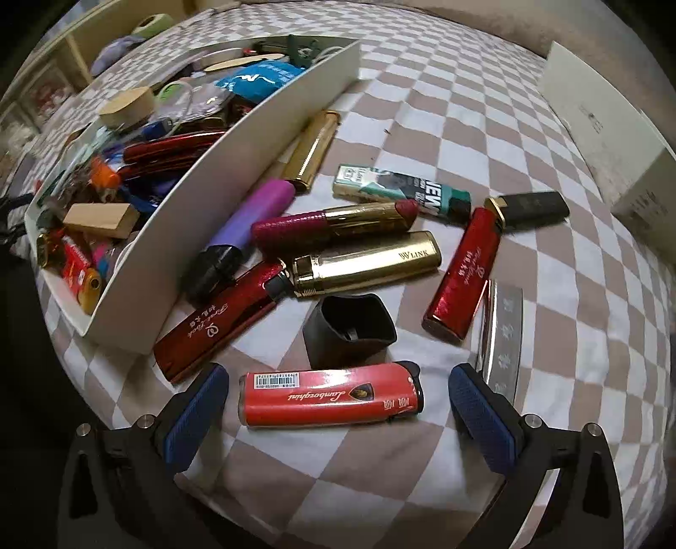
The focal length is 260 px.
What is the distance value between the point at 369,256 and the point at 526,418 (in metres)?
0.095

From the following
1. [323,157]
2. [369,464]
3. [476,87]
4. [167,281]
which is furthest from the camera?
[476,87]

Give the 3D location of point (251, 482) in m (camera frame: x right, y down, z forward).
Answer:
(-0.039, 0.084, 0.087)

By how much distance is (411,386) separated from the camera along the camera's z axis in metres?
0.093

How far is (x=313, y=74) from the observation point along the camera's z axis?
135mm

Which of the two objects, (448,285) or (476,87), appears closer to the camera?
(448,285)

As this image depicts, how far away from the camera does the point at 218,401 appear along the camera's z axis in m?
0.093

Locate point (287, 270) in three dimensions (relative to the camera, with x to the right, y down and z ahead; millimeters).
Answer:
(-25, -9, 120)

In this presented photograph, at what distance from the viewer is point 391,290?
12.3cm

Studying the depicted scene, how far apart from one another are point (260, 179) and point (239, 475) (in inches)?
6.50

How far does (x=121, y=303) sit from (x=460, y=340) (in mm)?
152

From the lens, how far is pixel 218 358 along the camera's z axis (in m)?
0.109

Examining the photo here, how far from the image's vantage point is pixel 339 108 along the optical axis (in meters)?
0.177

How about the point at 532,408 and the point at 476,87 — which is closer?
the point at 532,408

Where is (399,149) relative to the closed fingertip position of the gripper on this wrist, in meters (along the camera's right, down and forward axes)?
(0.039, -0.133, 0.028)

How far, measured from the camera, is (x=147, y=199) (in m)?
0.119

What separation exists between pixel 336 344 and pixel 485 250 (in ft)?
0.307

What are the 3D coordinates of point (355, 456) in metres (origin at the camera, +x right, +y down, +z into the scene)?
(0.006, 0.067, 0.091)

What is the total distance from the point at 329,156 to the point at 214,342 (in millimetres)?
132

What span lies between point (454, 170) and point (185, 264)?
176 mm

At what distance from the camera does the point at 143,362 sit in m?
0.110

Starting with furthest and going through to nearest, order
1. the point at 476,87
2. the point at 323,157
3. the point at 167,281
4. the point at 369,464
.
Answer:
the point at 476,87 → the point at 323,157 → the point at 167,281 → the point at 369,464

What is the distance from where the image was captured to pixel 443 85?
20.5cm

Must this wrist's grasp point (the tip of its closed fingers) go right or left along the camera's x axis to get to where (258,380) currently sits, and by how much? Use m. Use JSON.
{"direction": "left", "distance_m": 0.033}

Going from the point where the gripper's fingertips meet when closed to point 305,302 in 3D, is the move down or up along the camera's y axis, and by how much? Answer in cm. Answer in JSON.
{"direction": "up", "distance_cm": 3.1}

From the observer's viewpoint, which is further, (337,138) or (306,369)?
(337,138)

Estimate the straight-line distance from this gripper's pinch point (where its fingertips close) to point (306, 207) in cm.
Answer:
8.7
